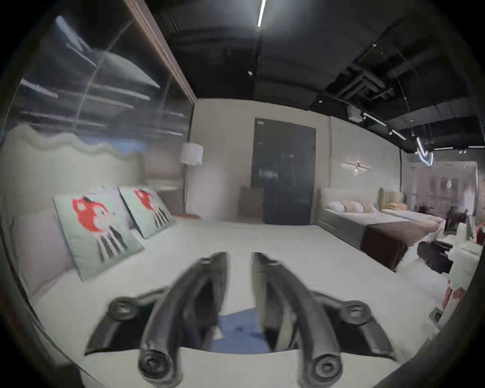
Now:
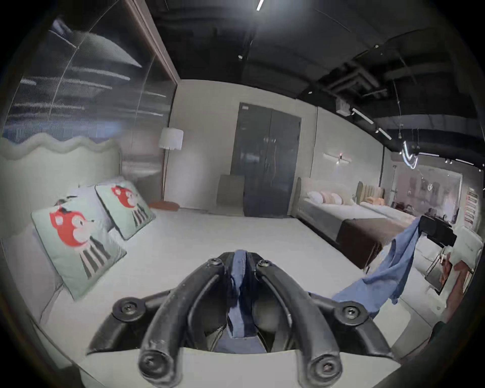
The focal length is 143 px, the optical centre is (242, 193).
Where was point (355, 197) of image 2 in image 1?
[376, 204]
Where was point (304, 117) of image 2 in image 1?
[318, 128]
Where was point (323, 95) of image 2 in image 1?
[335, 103]
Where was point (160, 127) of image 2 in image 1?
[180, 144]
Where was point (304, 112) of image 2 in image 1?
[317, 123]
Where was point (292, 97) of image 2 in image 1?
[304, 109]
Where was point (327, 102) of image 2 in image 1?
[339, 110]
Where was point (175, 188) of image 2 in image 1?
[196, 201]
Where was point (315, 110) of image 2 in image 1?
[328, 119]
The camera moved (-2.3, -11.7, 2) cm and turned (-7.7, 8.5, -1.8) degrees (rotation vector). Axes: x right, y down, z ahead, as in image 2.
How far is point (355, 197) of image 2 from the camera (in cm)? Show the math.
Same point in image 1: (376, 204)
Lens distortion: too large to triangulate
Estimated depth ≈ 357.2 cm
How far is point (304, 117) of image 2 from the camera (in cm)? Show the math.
Same point in image 1: (318, 128)
Lens distortion: too large to triangulate
Estimated depth ≈ 289.0 cm
